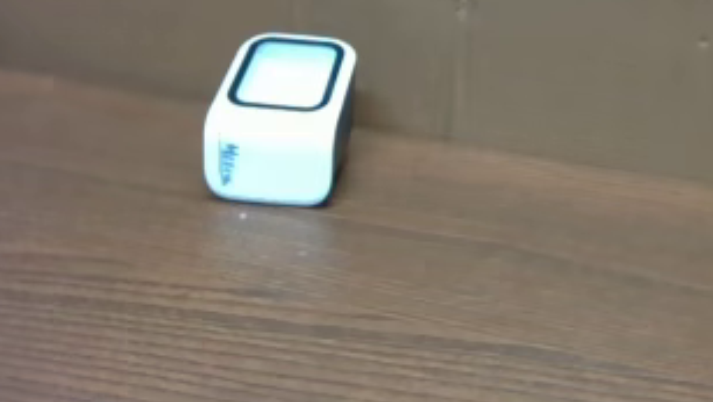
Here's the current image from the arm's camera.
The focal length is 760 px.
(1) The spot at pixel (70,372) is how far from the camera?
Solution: It's roughly 392 millimetres from the lens.
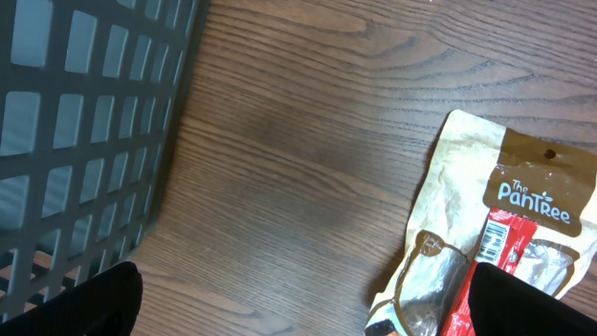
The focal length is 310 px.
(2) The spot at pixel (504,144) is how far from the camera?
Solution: It's roughly 236 millimetres from the lens.
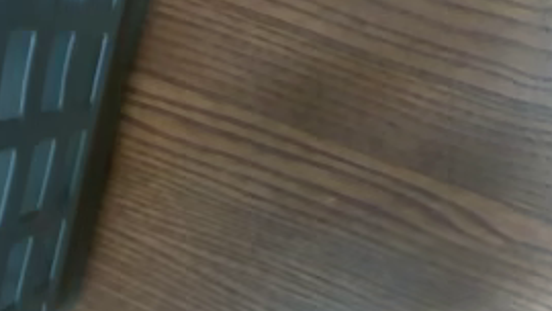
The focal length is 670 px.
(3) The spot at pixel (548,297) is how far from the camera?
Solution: It's roughly 256 millimetres from the lens.
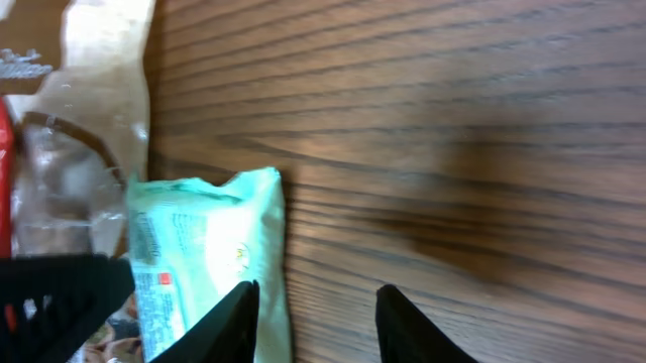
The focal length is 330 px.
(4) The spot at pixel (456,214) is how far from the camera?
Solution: It's roughly 107 millimetres from the lens.
